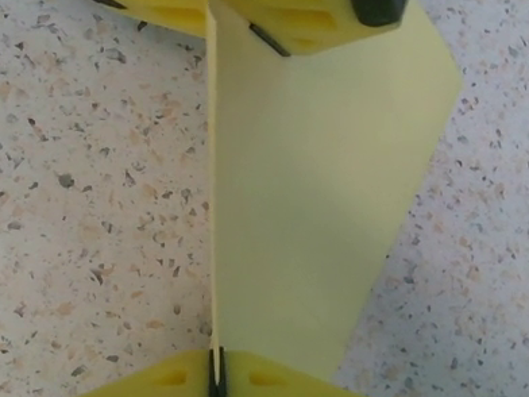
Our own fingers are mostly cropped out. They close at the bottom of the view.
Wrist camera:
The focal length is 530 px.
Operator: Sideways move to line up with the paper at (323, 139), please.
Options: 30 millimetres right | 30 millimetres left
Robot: 30 millimetres right
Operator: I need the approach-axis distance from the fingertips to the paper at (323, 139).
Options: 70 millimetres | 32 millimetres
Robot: 70 millimetres
